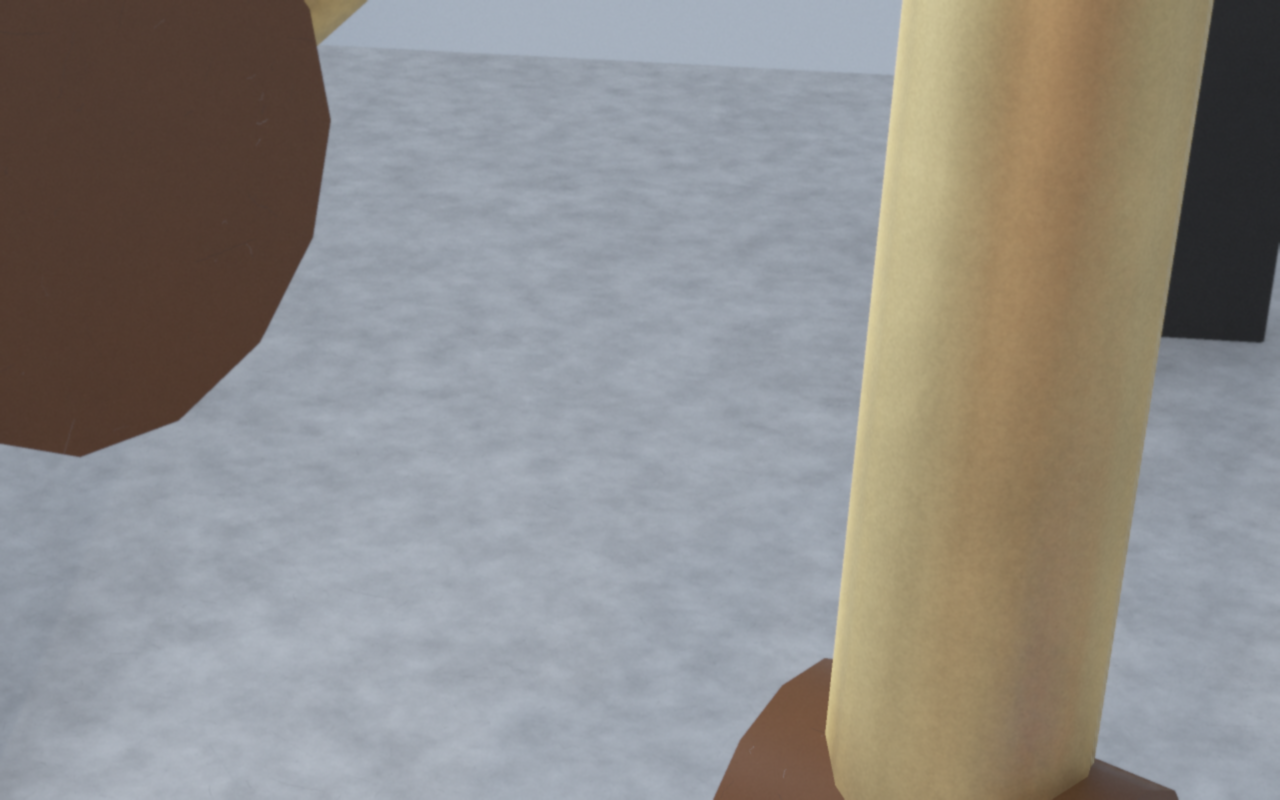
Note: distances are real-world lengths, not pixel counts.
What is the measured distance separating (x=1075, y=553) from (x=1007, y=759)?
36 millimetres

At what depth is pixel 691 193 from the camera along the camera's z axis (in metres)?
3.99

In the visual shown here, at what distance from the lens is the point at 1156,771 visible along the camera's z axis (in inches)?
90.70

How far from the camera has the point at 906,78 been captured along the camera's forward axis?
333 millimetres

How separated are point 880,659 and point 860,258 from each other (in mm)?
3376

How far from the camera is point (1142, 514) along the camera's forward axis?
2.86 metres

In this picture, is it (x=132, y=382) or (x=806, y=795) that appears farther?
(x=806, y=795)

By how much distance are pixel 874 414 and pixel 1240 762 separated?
6.870 feet

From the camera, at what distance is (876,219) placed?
3.89 meters

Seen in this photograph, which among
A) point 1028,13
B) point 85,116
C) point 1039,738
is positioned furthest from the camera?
point 1039,738

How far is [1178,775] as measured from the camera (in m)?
2.30

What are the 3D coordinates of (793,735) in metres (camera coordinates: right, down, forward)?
(0.026, 0.057, 0.383)

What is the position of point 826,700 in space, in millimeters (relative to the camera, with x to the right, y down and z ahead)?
(32, 52, 387)

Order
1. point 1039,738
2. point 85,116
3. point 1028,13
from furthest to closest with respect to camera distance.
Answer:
point 1039,738
point 1028,13
point 85,116

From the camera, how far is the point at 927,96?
32.7cm

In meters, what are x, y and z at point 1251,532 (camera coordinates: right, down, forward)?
(0.767, 0.166, 2.821)

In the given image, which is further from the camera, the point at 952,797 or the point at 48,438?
the point at 952,797

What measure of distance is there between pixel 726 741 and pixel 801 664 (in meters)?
0.19

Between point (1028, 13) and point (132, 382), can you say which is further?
point (1028, 13)

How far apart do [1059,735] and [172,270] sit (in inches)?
7.14

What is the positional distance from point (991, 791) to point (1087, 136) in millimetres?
107

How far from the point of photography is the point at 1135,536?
110.17 inches

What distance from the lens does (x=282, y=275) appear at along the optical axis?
0.25 metres
